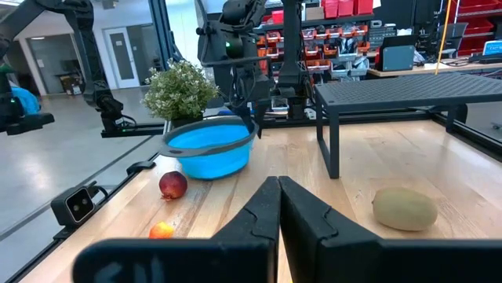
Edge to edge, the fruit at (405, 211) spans 0.049 m.
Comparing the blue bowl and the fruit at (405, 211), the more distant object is the blue bowl.
